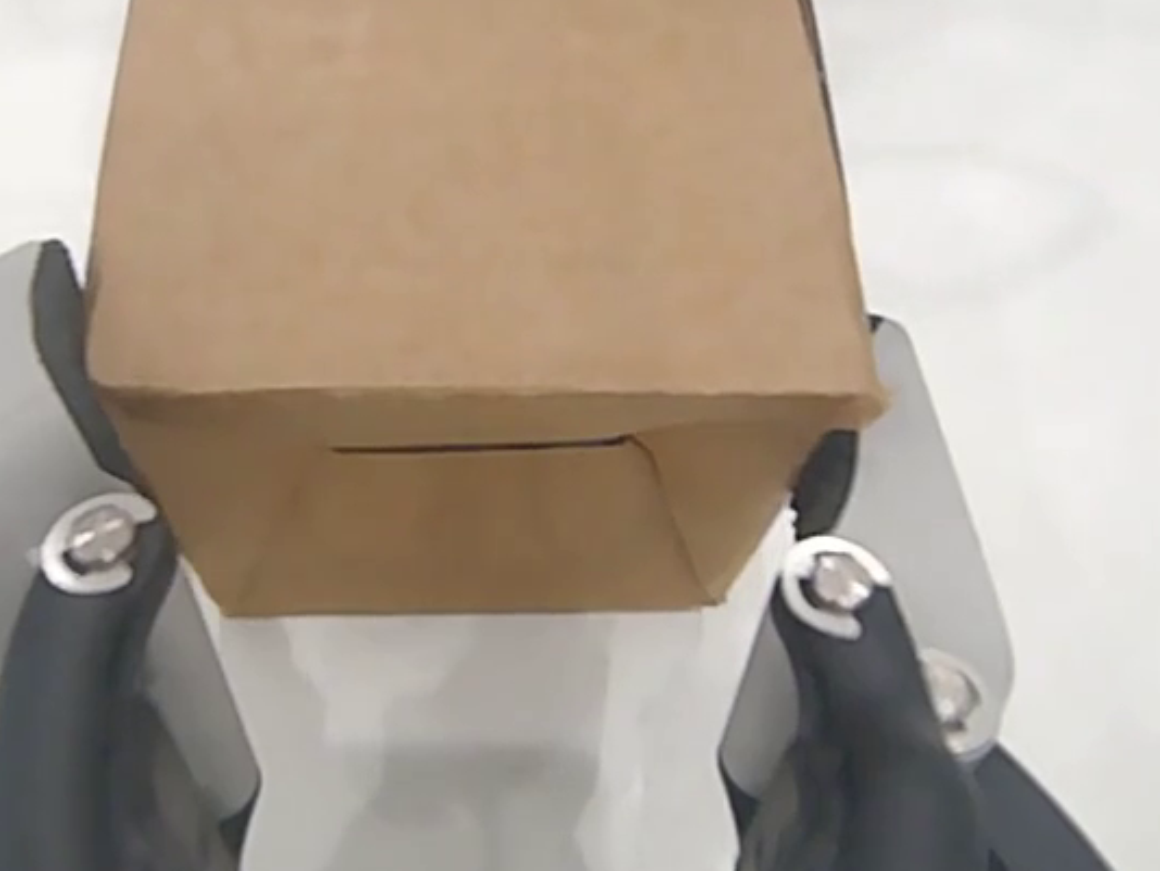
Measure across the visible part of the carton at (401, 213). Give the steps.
Actual size ≈ 7.9 cm
Edges: (94, 213), (848, 213)
Size in the image = 848 − 94 = 754 px
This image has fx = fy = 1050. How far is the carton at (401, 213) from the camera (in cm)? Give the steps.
Distance = focal length × actual size / size in the image = 1050 × 7.9 / 754 = 11.0 cm
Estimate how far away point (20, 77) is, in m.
0.224
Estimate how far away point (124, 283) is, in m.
0.103
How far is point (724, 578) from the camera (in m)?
0.151
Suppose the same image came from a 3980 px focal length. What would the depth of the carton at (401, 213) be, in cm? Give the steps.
Distance = focal length × actual size / size in the image = 3980 × 7.9 / 754 = 41.7 cm
